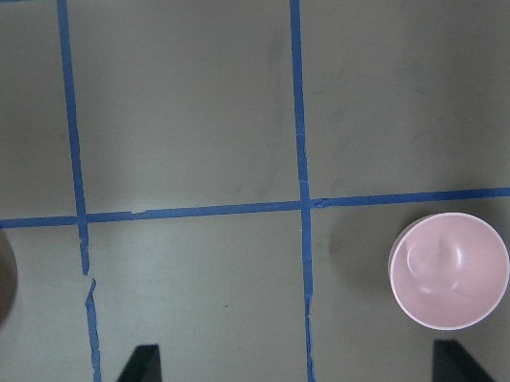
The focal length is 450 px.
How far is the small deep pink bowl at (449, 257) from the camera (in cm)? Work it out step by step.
True size ≈ 11.9 cm
Edges: (449, 213), (449, 329)
Size in the image = 329 - 213 = 116 px
Depth = focal length * true size / size in the image = 450 * 11.9 / 116 = 46.2 cm
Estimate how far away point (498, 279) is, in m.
0.455
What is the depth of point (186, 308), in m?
0.498
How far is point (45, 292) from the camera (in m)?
0.494
